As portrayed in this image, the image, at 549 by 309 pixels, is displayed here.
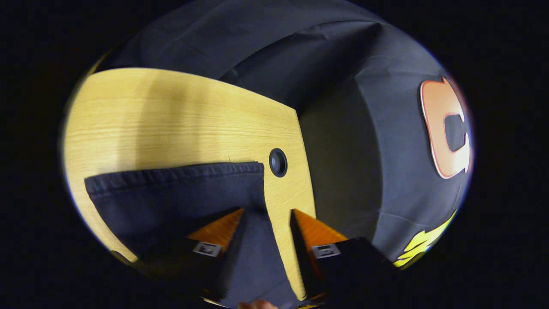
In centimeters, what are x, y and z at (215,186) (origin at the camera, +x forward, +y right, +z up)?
(11.8, -5.4, -3.2)

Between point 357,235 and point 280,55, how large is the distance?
54.8 cm

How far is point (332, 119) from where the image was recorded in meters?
0.255

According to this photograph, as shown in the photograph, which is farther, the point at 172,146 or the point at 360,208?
the point at 360,208

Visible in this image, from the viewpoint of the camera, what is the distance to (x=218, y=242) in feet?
0.219

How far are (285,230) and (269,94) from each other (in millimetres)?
363

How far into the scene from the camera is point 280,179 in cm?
22.4

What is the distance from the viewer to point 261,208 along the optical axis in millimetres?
169

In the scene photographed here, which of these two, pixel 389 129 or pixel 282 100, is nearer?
pixel 389 129

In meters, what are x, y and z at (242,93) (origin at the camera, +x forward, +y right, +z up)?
(0.187, -0.048, 0.111)

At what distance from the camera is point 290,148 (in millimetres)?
272

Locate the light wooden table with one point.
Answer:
(171, 120)

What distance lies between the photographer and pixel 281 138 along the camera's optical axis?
25.2 cm

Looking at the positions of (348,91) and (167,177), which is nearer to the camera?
(167,177)

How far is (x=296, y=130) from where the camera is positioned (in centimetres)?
31.2

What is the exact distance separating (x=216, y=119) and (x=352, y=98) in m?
0.245

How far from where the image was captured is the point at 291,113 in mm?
310

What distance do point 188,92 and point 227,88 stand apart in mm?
65
